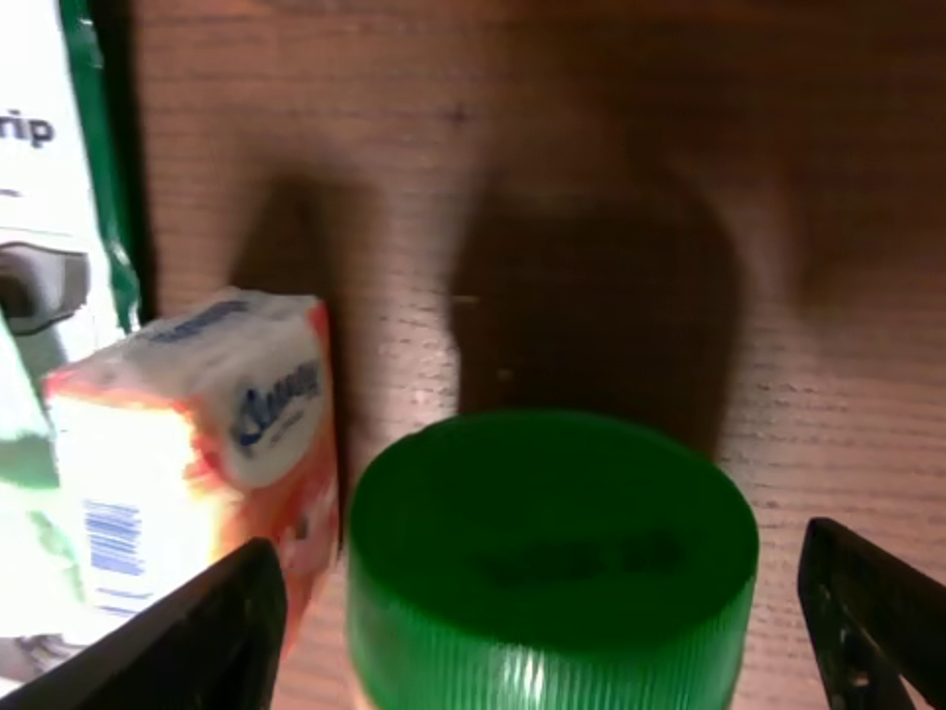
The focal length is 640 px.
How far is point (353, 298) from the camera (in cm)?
13.6
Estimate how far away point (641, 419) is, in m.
0.134
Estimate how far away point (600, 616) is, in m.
0.081
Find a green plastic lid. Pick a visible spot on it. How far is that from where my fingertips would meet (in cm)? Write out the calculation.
Where the fingertips would meet: pixel (524, 587), depth ≈ 9.5 cm
Green plastic lid: pixel (556, 535), depth ≈ 9.3 cm
Ahead = object depth − fingertip depth = 9.3 − 9.5 = -0.2 cm
Right of the fingertips ≈ 0.5 cm
Down from the fingertips ≈ -0.8 cm
Straight-line distance = √(ahead² + right² + down²) = √((-0.2)² + 0.5² + (-0.8)²) = 1.0 cm
